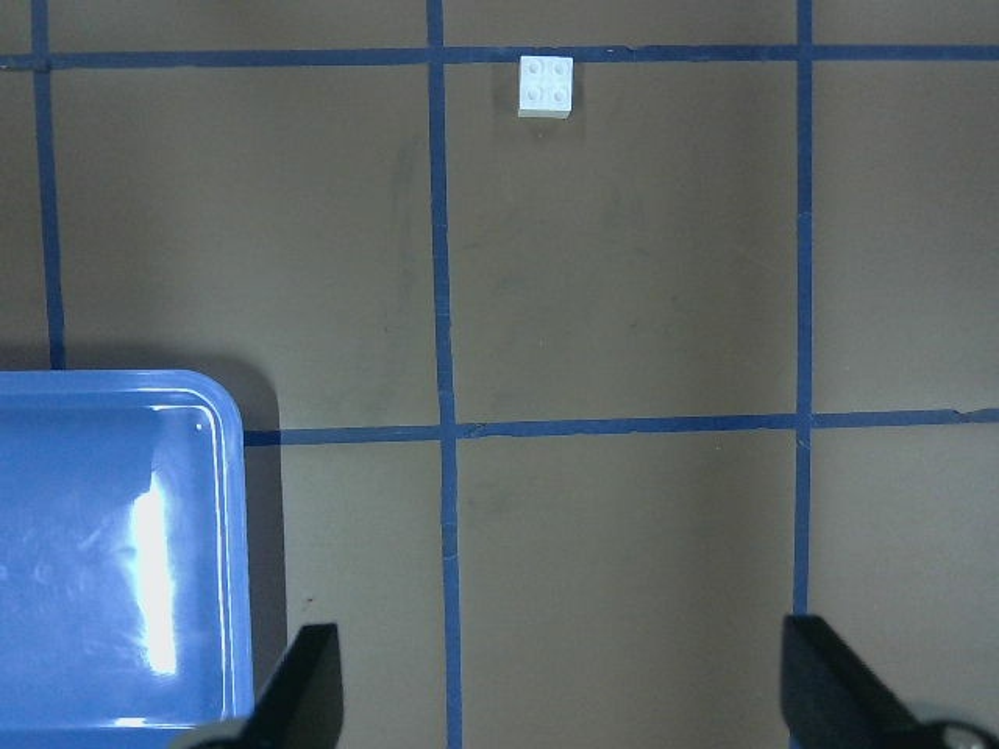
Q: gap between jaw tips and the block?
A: Roughly 36.7 cm
